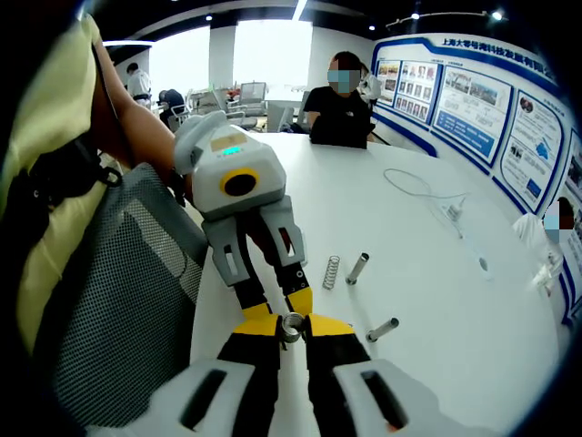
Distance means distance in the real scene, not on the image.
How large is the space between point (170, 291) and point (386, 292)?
0.981ft

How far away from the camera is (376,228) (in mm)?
345

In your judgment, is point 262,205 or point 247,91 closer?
point 262,205

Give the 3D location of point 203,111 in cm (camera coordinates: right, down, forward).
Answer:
(-215.0, -267.0, 357.3)

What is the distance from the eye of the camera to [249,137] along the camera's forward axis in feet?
0.400

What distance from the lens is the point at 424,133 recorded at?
2210 millimetres

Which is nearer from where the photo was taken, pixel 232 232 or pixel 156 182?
pixel 232 232

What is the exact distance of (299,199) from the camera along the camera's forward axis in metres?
0.391

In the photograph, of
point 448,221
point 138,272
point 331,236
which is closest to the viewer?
point 138,272

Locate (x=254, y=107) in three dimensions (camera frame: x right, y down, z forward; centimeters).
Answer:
(-66.2, -192.4, 268.8)

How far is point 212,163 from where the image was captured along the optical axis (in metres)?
0.109

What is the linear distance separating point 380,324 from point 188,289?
0.894ft

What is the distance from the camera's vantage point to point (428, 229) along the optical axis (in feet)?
1.175

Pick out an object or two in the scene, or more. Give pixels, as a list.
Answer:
- bright window [265,55]
- grey net chair [119,274]

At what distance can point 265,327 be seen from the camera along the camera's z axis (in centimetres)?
8.5

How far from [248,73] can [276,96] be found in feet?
7.553

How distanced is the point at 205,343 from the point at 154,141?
0.272 meters

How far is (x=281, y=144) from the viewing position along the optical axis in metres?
0.633
